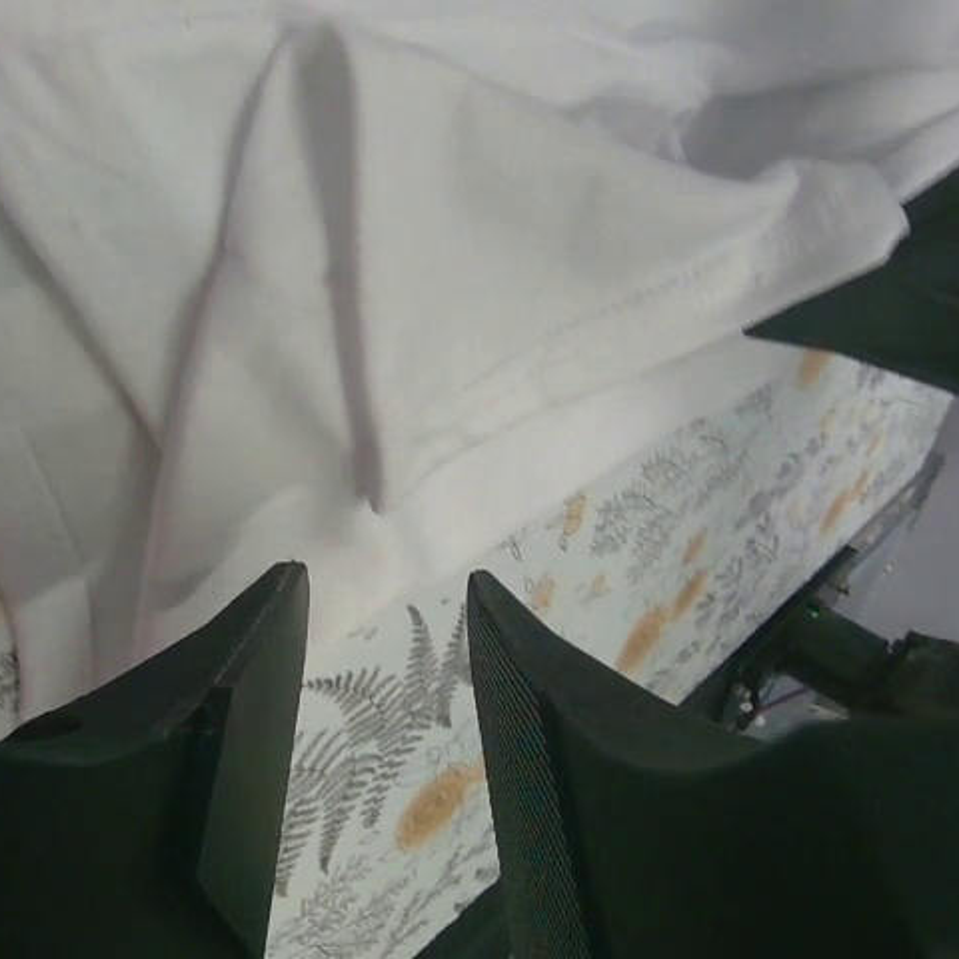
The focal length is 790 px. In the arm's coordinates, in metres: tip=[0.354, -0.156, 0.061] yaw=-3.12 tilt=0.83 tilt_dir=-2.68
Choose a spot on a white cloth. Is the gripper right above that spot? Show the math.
White cloth: pixel (396, 264)
Spot straight below the gripper: (276, 512)
Offset right in the picture ≈ 0.027 m
Offset up in the picture ≈ 0.050 m
Picture right, in the arm's axes = (cos(yaw), sin(yaw)) = (cos(-3.12), sin(-3.12)) = (-1.000, -0.022)
Picture up, in the arm's axes = (-sin(yaw), cos(yaw)) = (0.022, -1.000)
Move = offset right · picture right + offset up · picture up = 0.027 · (-1.000, -0.022) + 0.050 · (0.022, -1.000) = (-0.026, -0.051) m
New position = tip + move = (0.354, -0.156) + (-0.026, -0.051) = (0.328, -0.207) m
Distance to move = √((-0.026)² + (-0.051)²) = 0.057 m
Lined up (within 0.02 m)? 0.057 ≥ 0.02, so no
